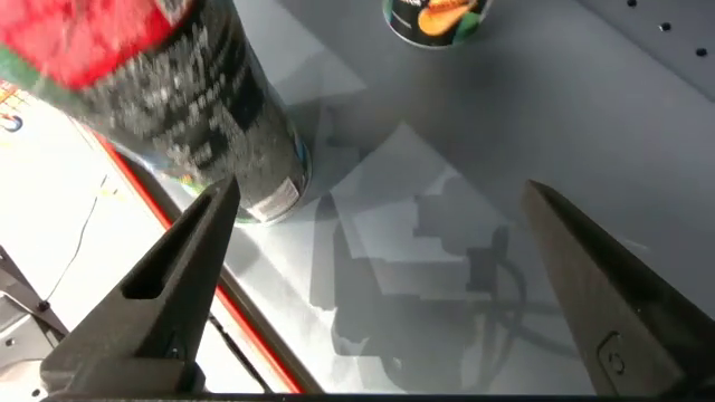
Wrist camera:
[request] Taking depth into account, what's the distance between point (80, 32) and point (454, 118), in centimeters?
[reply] 21.7
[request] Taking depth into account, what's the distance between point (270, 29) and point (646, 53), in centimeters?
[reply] 27.3
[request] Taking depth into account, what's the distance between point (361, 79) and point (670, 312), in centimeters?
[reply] 22.1
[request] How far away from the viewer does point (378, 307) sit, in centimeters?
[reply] 21.1
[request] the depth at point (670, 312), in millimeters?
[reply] 73
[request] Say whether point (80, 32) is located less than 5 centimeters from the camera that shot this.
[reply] No
